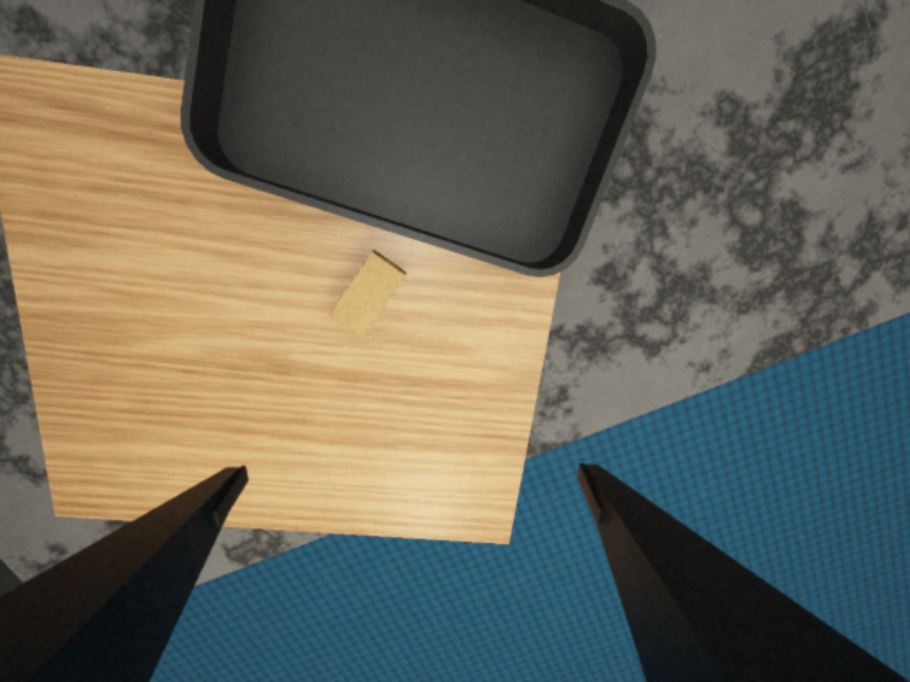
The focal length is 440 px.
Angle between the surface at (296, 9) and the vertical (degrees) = 90
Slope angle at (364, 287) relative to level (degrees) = 0
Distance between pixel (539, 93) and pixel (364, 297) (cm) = 19.1
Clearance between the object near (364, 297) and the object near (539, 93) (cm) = 2.0
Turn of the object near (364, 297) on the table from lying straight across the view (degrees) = 54
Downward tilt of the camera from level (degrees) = 72
